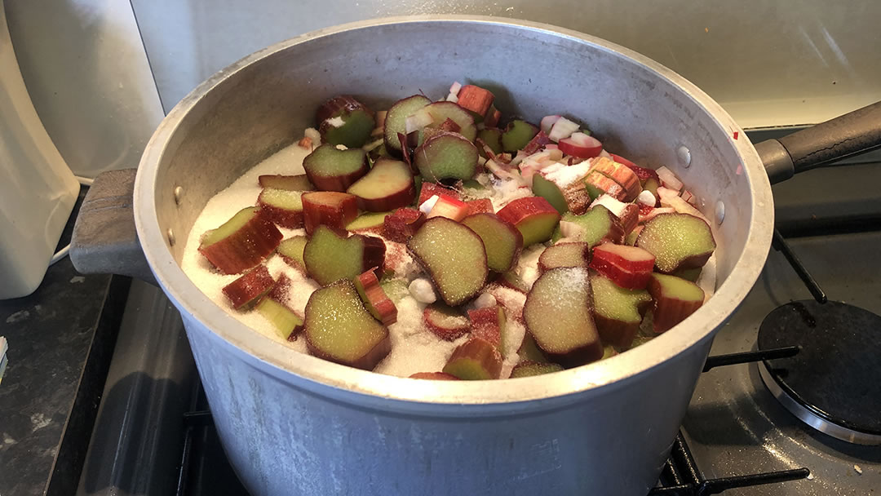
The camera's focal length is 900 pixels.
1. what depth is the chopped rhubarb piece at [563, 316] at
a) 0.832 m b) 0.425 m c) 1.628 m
b
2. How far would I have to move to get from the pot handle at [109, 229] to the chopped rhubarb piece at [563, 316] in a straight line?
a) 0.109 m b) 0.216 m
b
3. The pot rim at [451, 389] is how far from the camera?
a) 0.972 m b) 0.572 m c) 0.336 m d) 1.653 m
c
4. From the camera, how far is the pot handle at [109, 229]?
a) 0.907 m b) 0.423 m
b
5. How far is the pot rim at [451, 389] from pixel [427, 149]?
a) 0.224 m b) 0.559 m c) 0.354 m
a
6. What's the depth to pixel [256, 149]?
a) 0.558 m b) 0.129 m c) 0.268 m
a
